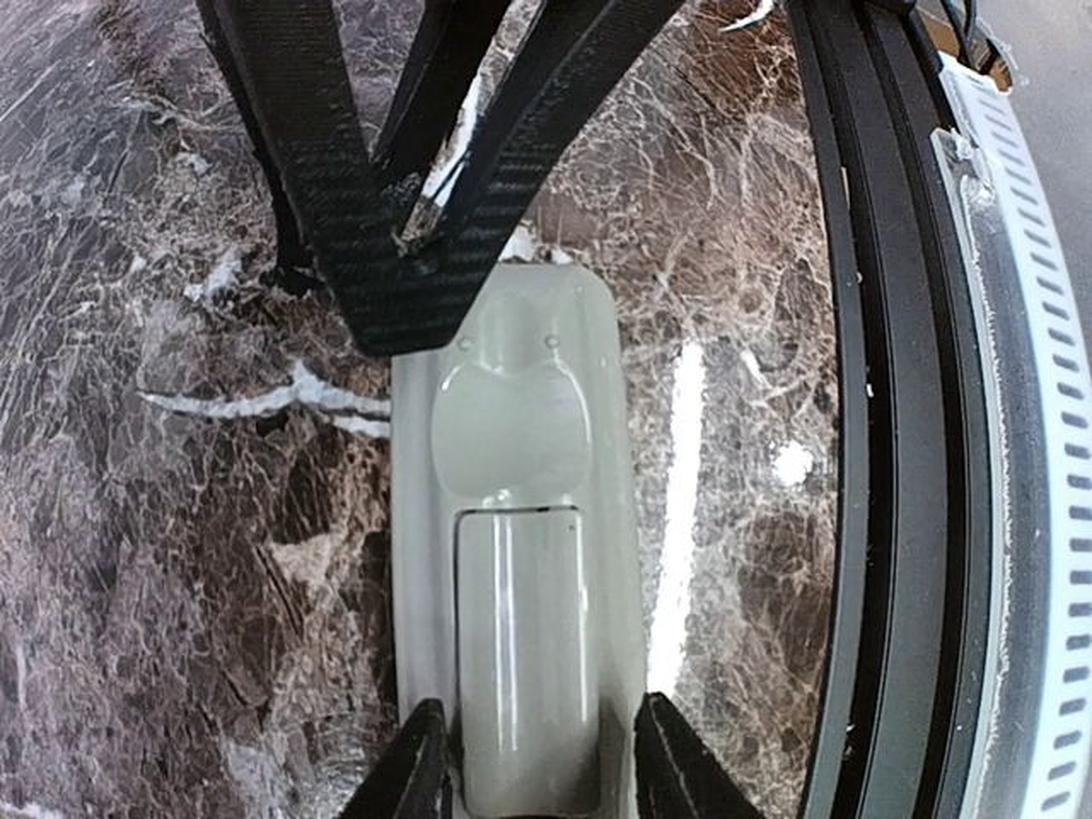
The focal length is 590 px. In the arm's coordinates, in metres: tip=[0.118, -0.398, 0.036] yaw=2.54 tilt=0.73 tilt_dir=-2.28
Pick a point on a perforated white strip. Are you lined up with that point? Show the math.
Perforated white strip: pixel (983, 111)
Where the gripper would land if it went straight down: (545, 722)
Gap right in the picture ≈ 0.207 m
Gap up in the picture ≈ 0.208 m
Picture right, in the arm's axes = (cos(yaw), sin(yaw)) = (cos(2.54), sin(2.54)) = (-0.824, 0.566)
Picture up, in the arm's axes = (-sin(yaw), cos(yaw)) = (-0.566, -0.824)
Move = gap right × picture right + gap up × picture up = 0.207 × (-0.824, 0.566) + 0.208 × (-0.566, -0.824) = (-0.288, -0.054) m
Goal = tip + move = (0.118, -0.398) + (-0.288, -0.054) = (-0.170, -0.452) m
Distance to move = √((-0.288)² + (-0.054)²) = 0.293 m
Lined up (within 0.02 m)? 0.293 ≥ 0.02, so no
